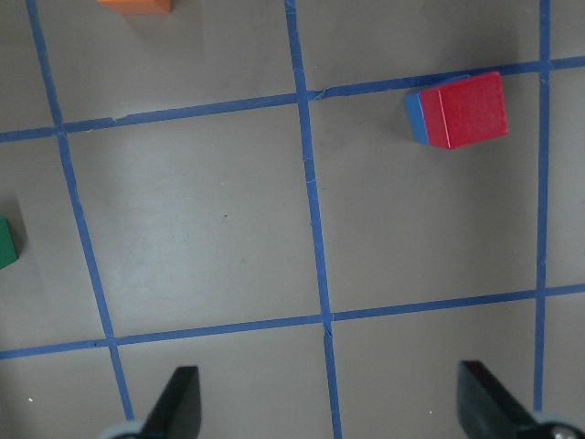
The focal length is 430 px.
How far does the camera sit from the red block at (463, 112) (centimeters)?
~32.7 cm
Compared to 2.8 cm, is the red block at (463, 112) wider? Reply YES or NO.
YES
